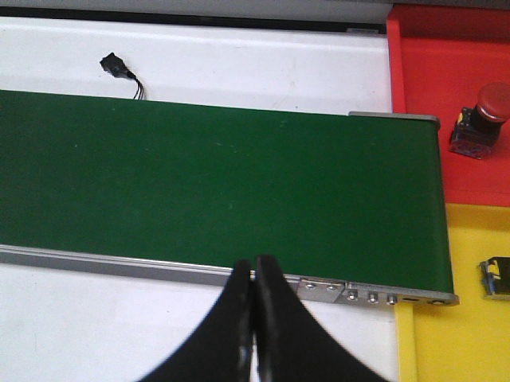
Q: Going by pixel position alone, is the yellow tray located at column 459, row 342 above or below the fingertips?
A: below
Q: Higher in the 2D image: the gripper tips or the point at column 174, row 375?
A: the gripper tips
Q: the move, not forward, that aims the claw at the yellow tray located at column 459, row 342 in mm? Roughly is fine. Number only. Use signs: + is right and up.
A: (+166, -168)
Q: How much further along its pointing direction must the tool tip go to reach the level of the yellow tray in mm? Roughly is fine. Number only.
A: 162
